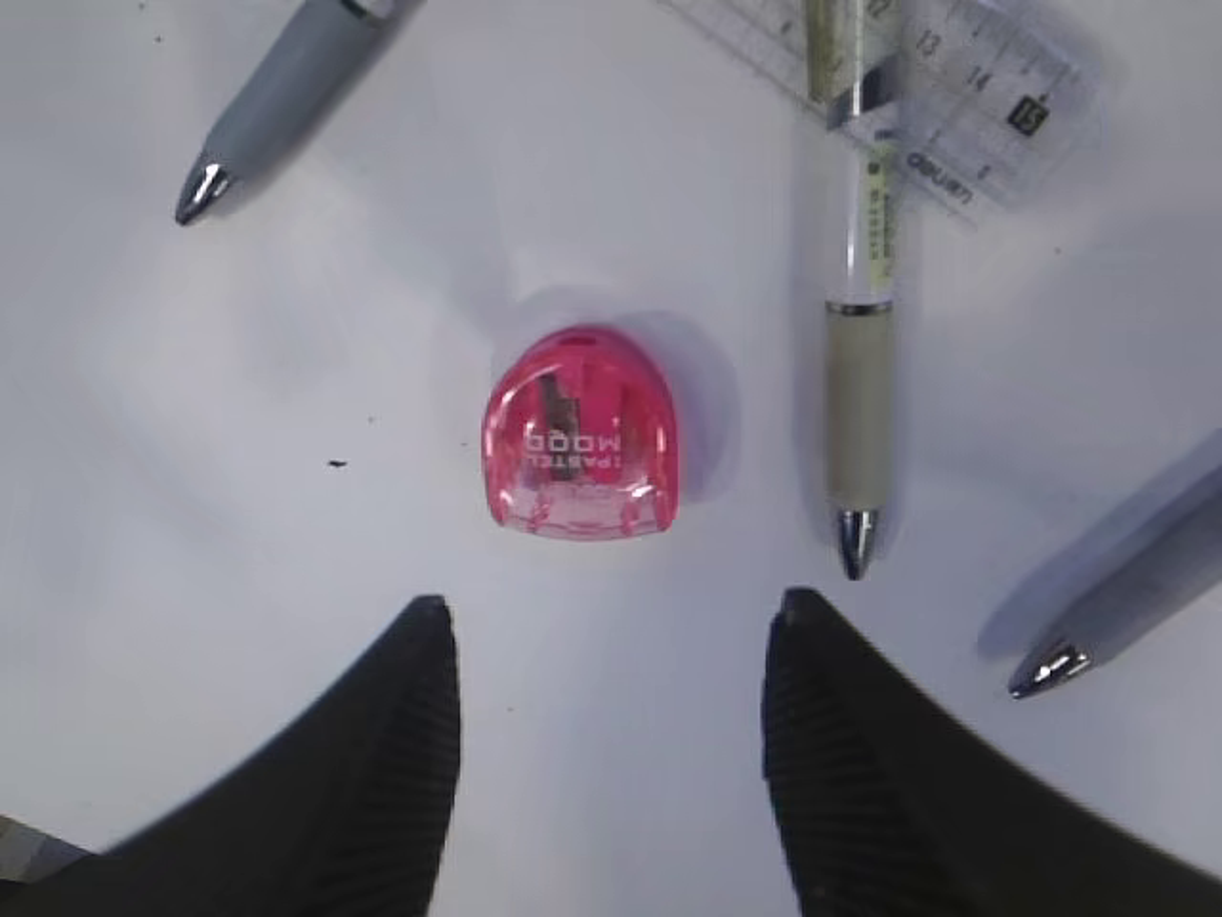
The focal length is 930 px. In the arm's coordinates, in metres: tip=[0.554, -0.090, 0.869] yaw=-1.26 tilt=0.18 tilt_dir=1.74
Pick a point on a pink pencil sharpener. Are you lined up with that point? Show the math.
Pink pencil sharpener: pixel (579, 421)
Going straight down, the gripper lands at: (653, 439)
Error right in the picture ≈ -0.014 m
Error up in the picture ≈ 0.002 m
Picture right, in the arm's axes = (cos(yaw), sin(yaw)) = (cos(-1.26), sin(-1.26)) = (0.306, -0.952)
Picture up, in the arm's axes = (-sin(yaw), cos(yaw)) = (0.952, 0.306)
Move = error right × picture right + error up × picture up = -0.014 × (0.306, -0.952) + 0.002 × (0.952, 0.306) = (-0.002, 0.014) m
Target = tip + move = (0.554, -0.090) + (-0.002, 0.014) = (0.552, -0.076) m
Length of the move = √((-0.002)² + 0.014²) = 0.014 m
Lined up (within 0.02 m)? 0.014 < 0.02, so yes
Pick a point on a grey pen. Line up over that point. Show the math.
Grey pen: pixel (329, 37)
Going straight down, the gripper lands at: (653, 439)
Error right in the picture ≈ -0.060 m
Error up in the picture ≈ 0.068 m
Picture right, in the arm's axes = (cos(yaw), sin(yaw)) = (cos(-1.26), sin(-1.26)) = (0.306, -0.952)
Picture up, in the arm's axes = (-sin(yaw), cos(yaw)) = (0.952, 0.306)
Move = error right × picture right + error up × picture up = -0.060 × (0.306, -0.952) + 0.068 × (0.952, 0.306) = (0.046, 0.078) m
Target = tip + move = (0.554, -0.090) + (0.046, 0.078) = (0.600, -0.012) m
Length of the move = √(0.046² + 0.078²) = 0.091 m
Lined up before moving (within 0.02 m)? 0.091 ≥ 0.02, so no
